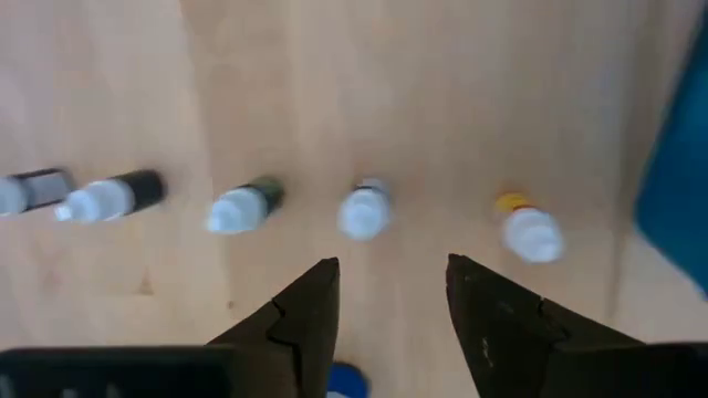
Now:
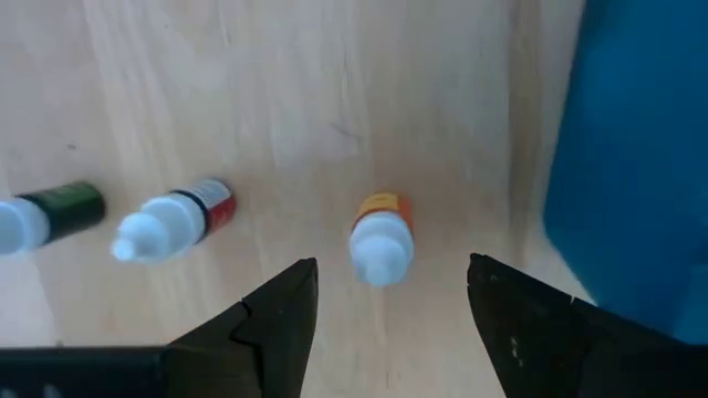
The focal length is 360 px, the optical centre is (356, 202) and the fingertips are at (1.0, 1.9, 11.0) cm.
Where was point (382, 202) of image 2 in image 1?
[520, 201]
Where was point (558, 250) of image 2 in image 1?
[652, 240]
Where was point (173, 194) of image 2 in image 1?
[363, 187]
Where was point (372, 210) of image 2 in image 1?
[517, 207]
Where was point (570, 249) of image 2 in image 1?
[665, 239]
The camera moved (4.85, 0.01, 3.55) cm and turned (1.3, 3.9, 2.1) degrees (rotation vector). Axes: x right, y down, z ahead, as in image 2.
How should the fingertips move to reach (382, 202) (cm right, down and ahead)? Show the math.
Same point in image 1: (520, 201)
Lens distortion: small
Without the rotation = (520, 201) rotated by (-1.3, -3.9, -2.1) degrees = (491, 204)
Shift in x = 491 − 382 = 109 px
Pixels from centre = 491 − 356 = 135 px
Depth = (focal length × move right − pixels from centre × move ahead) / shift = (360 × 4.85 − 135 × 3.55) / 109 = (1746 − 479.25) / 109 = 1266.75 / 109 = 11.6 cm
Right of the camera = (x − centre x) × depth / focal length = (382 − 356) × 11.6 / 360 = 0.8 cm
Down from the camera = (y − centre y) × depth / focal length = (202 − 202) × 11.6 / 360 = 0.0 cm
From the fingertips = (right, down, depth) − fingertips = (0.8, 0.0, 11.6) − (1.0, 1.9, 11.0) = (-0.2, -1.9, 0.6) cm
Is that point where the fingertips would close? maybe
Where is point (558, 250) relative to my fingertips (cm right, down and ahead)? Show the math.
Same point in image 1: (652, 240)
Lens distortion: too large to triangulate
Depth ≈ 12.0 cm
Right of the camera = (x − centre x) × depth / focal length = (558 − 356) × 12.0 / 360 = 6.7 cm
Down from the camera = (y − centre y) × depth / focal length = (250 − 202) × 12.0 / 360 = 1.6 cm
From the fingertips = (right, down, depth) − fingertips = (6.7, 1.6, 12.0) − (1.0, 1.9, 11.0) = (5.7, -0.3, 1.0) cm
Is that point where the fingertips would close? no
